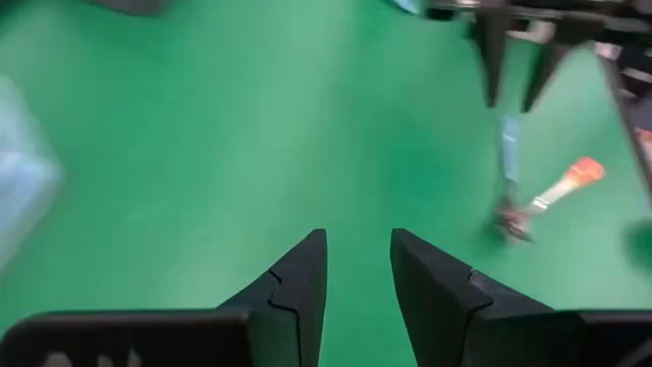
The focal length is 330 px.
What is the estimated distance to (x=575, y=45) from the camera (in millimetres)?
258

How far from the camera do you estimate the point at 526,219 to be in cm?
32.0

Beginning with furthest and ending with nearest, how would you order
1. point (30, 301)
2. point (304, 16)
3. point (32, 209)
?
point (304, 16)
point (32, 209)
point (30, 301)

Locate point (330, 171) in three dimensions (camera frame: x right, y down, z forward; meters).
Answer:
(0.001, -0.014, 0.308)

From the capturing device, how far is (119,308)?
0.729ft

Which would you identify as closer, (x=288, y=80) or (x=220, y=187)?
(x=220, y=187)

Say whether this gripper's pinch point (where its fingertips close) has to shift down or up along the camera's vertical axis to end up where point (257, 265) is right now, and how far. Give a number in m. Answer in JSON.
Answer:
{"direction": "down", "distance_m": 0.041}

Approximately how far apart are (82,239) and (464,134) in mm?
366

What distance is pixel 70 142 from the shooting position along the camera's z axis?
0.904ft

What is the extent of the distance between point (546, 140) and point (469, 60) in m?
0.142

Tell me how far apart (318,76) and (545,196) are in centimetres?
27.3

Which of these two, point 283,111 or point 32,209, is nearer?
point 32,209

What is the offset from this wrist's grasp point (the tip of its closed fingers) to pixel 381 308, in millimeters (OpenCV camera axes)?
(30, 75, 144)

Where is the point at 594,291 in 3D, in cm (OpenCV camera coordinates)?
(24.0, 9.4, 29.6)

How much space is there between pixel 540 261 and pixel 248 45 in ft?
1.222

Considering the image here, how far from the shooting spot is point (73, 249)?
0.235m

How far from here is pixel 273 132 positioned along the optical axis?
1.045 feet

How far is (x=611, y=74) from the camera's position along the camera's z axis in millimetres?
486

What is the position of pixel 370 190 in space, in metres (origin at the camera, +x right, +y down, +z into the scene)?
(0.038, 0.003, 0.306)

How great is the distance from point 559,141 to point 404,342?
312mm

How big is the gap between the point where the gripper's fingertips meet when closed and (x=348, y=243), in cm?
16.9

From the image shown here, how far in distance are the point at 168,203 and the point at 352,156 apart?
168mm

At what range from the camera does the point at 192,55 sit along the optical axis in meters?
0.349

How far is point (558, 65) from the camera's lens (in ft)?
0.878

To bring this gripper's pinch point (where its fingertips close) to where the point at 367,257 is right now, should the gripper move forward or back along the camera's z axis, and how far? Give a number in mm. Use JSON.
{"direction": "forward", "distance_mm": 163}

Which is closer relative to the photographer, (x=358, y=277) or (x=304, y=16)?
(x=358, y=277)

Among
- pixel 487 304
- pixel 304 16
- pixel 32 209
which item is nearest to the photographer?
pixel 487 304
